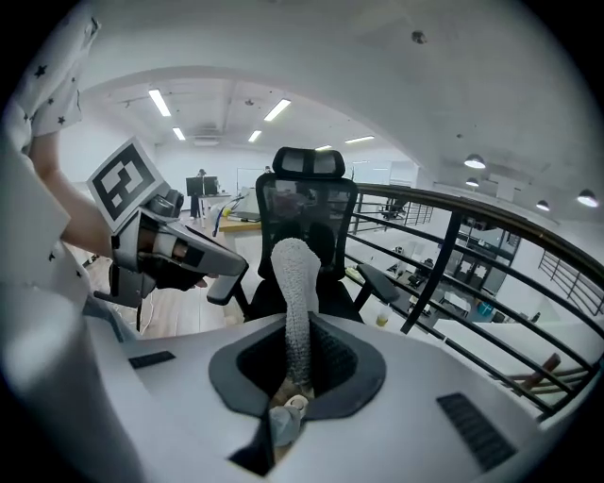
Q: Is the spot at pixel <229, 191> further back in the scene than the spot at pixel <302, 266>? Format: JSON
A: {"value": true}
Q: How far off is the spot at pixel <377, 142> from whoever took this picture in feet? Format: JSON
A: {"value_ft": 13.4}
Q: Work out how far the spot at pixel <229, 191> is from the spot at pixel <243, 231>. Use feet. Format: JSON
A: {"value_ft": 17.7}
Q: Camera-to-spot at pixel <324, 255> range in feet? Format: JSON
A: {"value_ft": 2.4}
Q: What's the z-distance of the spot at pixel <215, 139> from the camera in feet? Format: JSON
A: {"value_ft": 13.8}
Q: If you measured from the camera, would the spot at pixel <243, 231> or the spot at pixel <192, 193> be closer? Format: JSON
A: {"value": "spot at pixel <243, 231>"}
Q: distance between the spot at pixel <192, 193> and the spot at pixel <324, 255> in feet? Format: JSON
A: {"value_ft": 13.0}
